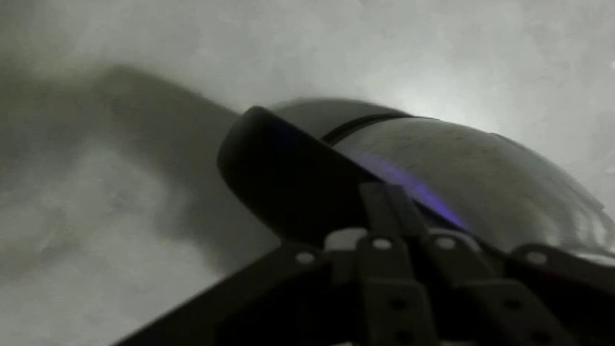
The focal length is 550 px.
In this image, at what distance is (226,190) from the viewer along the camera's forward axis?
1.276 feet

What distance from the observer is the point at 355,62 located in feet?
1.269

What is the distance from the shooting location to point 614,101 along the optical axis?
41.9 centimetres

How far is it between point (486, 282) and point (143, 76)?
0.311 metres

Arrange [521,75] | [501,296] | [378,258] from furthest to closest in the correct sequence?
[521,75] > [378,258] > [501,296]

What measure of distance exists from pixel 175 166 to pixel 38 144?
9.3cm

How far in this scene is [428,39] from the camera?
1.285ft

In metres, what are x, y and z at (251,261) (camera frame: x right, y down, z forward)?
(-0.041, 0.064, 0.400)

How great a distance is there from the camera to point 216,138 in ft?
1.253

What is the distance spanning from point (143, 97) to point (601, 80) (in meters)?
0.334

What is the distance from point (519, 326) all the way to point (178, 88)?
317mm

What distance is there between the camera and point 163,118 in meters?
0.374

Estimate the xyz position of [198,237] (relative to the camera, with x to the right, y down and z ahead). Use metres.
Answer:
(-0.079, 0.046, 0.392)

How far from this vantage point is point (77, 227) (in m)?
0.378

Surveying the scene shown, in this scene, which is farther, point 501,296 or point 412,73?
point 412,73

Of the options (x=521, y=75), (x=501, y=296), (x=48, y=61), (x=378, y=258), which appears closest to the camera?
(x=501, y=296)

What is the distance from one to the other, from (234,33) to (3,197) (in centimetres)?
19.4

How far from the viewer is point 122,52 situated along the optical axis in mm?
363

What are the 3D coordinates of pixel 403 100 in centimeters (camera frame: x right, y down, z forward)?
(6.9, -5.3, 39.6)

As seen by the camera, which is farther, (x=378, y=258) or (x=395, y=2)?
(x=395, y=2)

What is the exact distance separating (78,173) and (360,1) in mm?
229

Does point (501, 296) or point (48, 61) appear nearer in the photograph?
point (501, 296)

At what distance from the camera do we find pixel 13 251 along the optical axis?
14.76 inches
